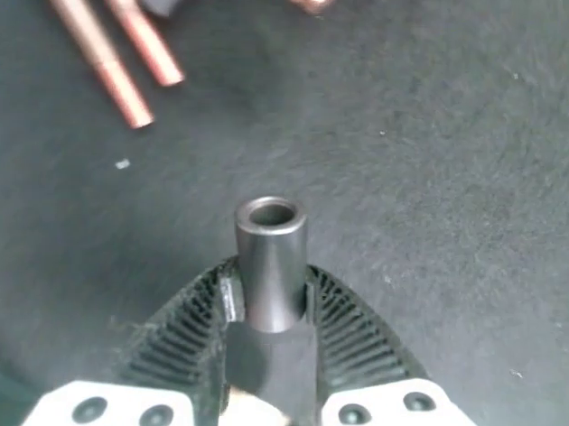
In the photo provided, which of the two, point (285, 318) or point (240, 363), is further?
point (240, 363)

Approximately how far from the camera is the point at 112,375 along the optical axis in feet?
0.27

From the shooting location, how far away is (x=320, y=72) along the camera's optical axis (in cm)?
18.0

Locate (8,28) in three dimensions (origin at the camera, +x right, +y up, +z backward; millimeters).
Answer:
(-118, 79, -176)

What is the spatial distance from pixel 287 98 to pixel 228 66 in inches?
1.14

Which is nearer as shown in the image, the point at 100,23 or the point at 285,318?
the point at 285,318

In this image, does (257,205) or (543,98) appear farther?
(543,98)

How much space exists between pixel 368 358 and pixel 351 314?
0.02 m

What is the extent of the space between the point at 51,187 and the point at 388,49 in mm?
166

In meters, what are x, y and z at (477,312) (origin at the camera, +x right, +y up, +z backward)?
(0.098, -0.051, -0.205)

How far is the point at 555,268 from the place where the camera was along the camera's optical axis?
200mm

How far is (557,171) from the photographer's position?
0.19 meters

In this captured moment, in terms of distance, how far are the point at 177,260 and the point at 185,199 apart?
3.1 cm

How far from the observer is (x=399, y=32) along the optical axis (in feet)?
0.58

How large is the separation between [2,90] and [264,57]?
0.382 feet

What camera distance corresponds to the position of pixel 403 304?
0.672 ft

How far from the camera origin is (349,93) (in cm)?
18.2

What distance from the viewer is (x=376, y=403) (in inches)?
2.96

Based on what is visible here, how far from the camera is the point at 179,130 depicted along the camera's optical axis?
0.19m

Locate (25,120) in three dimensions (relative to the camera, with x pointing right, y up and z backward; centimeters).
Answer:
(-11.6, 4.1, -18.6)

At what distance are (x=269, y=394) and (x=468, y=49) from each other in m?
0.20
